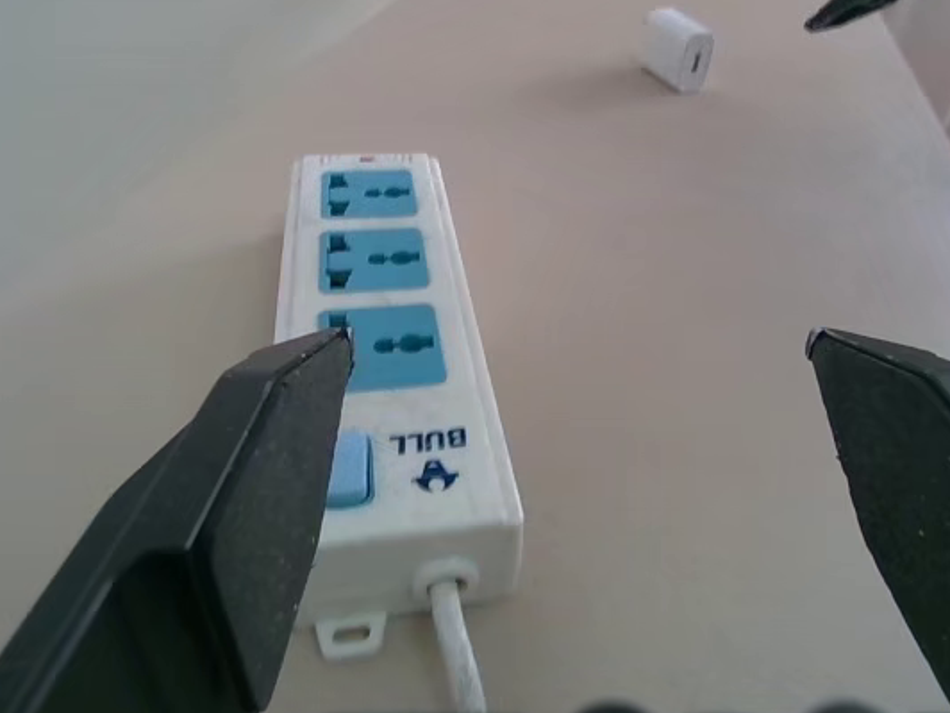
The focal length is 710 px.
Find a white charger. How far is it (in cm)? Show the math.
Position in the image: (679, 47)
Endpoints: (668, 86), (683, 13)
Apparent span = √((683 - 668)² + (86 - 13)²) = 75 px
True span ≈ 4.4 cm
Distance from the camera = focal length · true span / apparent span = 710 · 4.4 / 75 = 41.7 cm
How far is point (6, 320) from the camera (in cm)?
24.0
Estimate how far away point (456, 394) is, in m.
0.176
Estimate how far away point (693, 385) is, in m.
0.238
